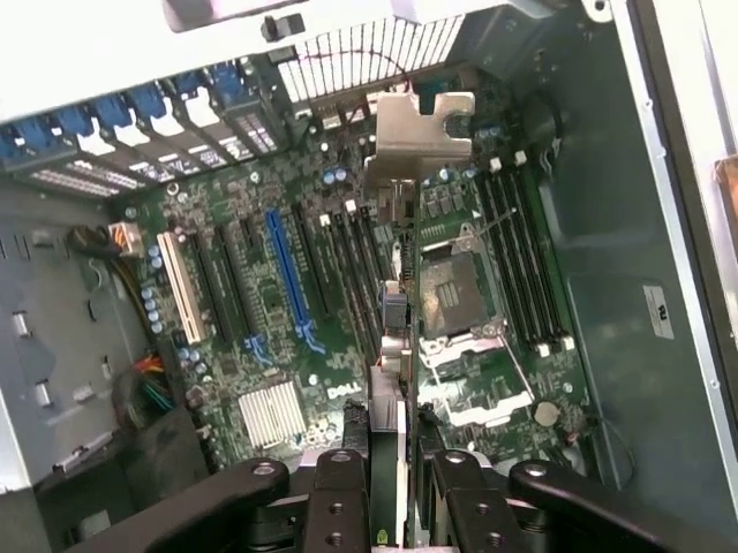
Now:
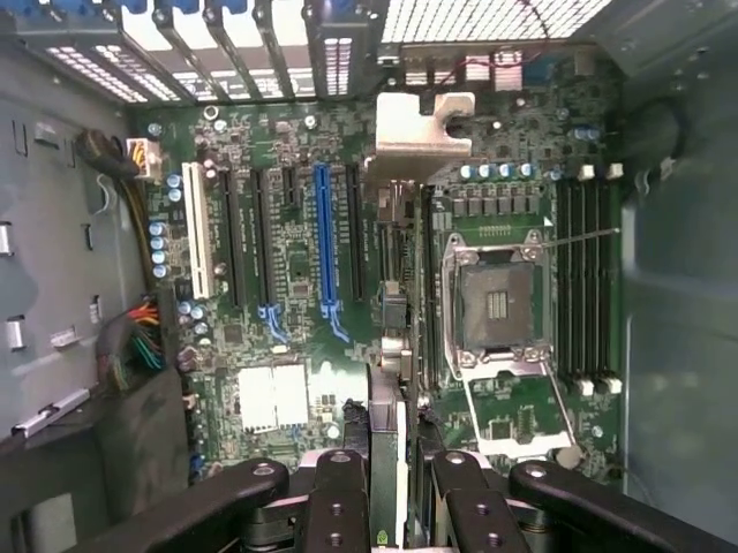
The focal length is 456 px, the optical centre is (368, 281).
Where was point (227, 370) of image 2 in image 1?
[230, 399]
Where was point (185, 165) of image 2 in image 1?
[159, 236]
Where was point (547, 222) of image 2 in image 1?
[475, 214]
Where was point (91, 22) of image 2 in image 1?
[56, 149]
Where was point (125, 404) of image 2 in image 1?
[141, 438]
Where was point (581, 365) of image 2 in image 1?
[537, 331]
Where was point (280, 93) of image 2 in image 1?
[224, 161]
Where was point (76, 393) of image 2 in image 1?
[101, 435]
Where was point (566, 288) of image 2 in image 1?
[506, 267]
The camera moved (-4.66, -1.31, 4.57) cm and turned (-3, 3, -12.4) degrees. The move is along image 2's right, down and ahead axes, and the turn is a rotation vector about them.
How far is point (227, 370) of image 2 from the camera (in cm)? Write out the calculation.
Same point in image 1: (230, 399)
Lens distortion: small
Corrected for the turn = (230, 399) rotated by (3, -3, 12.4) degrees = (185, 341)
Parallax in x = 185 - 227 = -42 px
Pixels from centre = 185 - 368 = -183 px
Depth = (focal length * move right - pixels from centre * move ahead) / parallax = (456 * (-4.66) - (-183) * 4.57) / (-42) = (-2124.96 - (-836.31)) / (-42) = -1288.65 / (-42) = 30.7 cm
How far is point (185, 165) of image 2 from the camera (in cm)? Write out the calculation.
Same point in image 1: (159, 236)
Lens distortion: small
Corrected for the turn = (159, 236) rotated by (3, -3, 12.4) degrees = (145, 162)
Parallax in x = 145 - 185 = -40 px
Pixels from centre = 145 - 368 = -223 px
Depth = (focal length * move right - pixels from centre * move ahead) / parallax = (456 * (-4.66) - (-223) * 4.57) / (-40) = (-2124.96 - (-1019.11)) / (-40) = -1105.85 / (-40) = 27.6 cm
